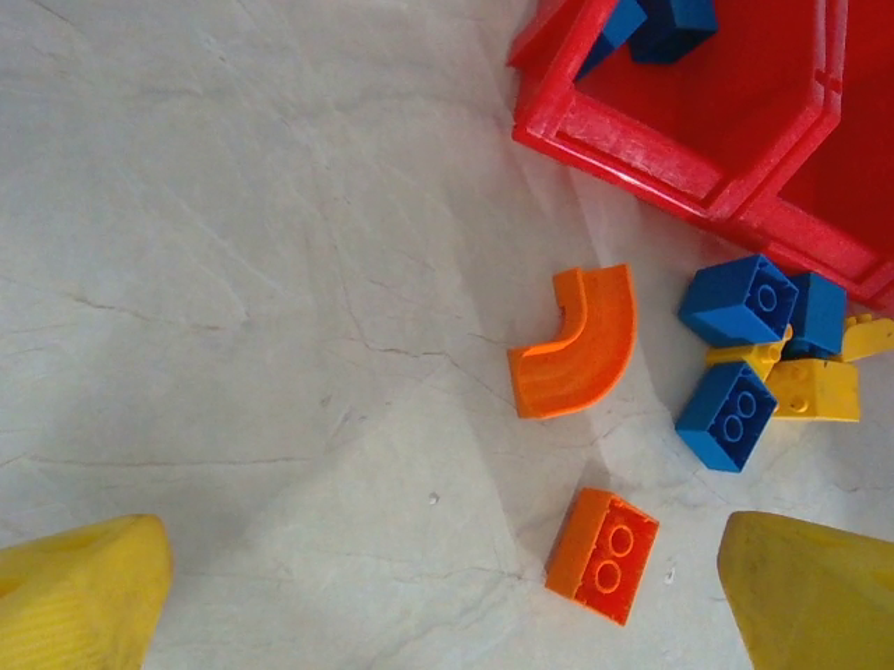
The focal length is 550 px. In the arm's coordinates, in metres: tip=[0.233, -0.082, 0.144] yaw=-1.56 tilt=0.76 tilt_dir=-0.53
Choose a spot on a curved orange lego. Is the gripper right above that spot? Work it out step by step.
Curved orange lego: at (563, 376)
Spot straight below the gripper: (293, 484)
Gap right in the picture ≈ 0.114 m
Gap up in the picture ≈ 0.043 m
Picture right, in the arm's axes = (cos(yaw), sin(yaw)) = (cos(-1.56), sin(-1.56)) = (0.011, -1.000)
Picture up, in the arm's axes = (-sin(yaw), cos(yaw)) = (1.000, 0.011)
Move = gap right * picture right + gap up * picture up = 0.114 * (0.011, -1.000) + 0.043 * (1.000, 0.011) = (0.044, -0.114) m
Target = tip + move = (0.233, -0.082) + (0.044, -0.114) = (0.277, -0.196) m
Length of the move = sqrt(0.044^2 + (-0.114)^2) = 0.122 m
Lined up (within 0.02 m)? 0.122 >= 0.02, so no
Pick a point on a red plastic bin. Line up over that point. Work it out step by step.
Red plastic bin: at (721, 136)
Spot straight below the gripper: (293, 484)
Gap right in the picture ≈ 0.197 m
Gap up in the picture ≈ 0.165 m
Picture right, in the arm's axes = (cos(yaw), sin(yaw)) = (cos(-1.56), sin(-1.56)) = (0.011, -1.000)
Picture up, in the arm's axes = (-sin(yaw), cos(yaw)) = (1.000, 0.011)
Move = gap right * picture right + gap up * picture up = 0.197 * (0.011, -1.000) + 0.165 * (1.000, 0.011) = (0.167, -0.195) m
Target = tip + move = (0.233, -0.082) + (0.167, -0.195) = (0.400, -0.277) m
Length of the move = sqrt(0.167^2 + (-0.195)^2) = 0.257 m
Lined up before moving (within 0.02 m)? 0.257 >= 0.02, so no
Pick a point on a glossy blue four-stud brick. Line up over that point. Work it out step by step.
Glossy blue four-stud brick: at (820, 307)
Spot straight below the gripper: (293, 484)
Gap right in the picture ≈ 0.271 m
Gap up in the picture ≈ 0.084 m
Picture right, in the arm's axes = (cos(yaw), sin(yaw)) = (cos(-1.56), sin(-1.56)) = (0.011, -1.000)
Picture up, in the arm's axes = (-sin(yaw), cos(yaw)) = (1.000, 0.011)
Move = gap right * picture right + gap up * picture up = 0.271 * (0.011, -1.000) + 0.084 * (1.000, 0.011) = (0.087, -0.270) m
Target = tip + move = (0.233, -0.082) + (0.087, -0.270) = (0.320, -0.352) m
Length of the move = sqrt(0.087^2 + (-0.270)^2) = 0.284 m
Lined up before moving (within 0.02 m)? 0.284 >= 0.02, so no
